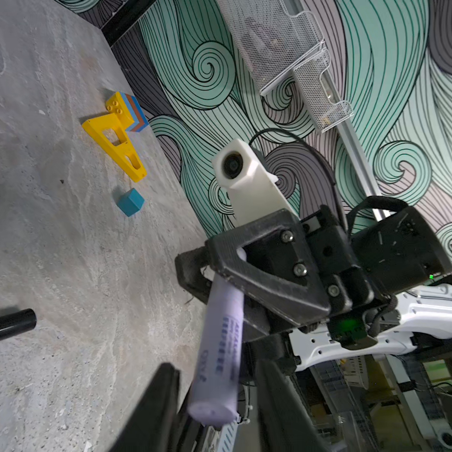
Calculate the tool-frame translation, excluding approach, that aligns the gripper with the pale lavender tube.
0.1 inches right / 0.4 inches up
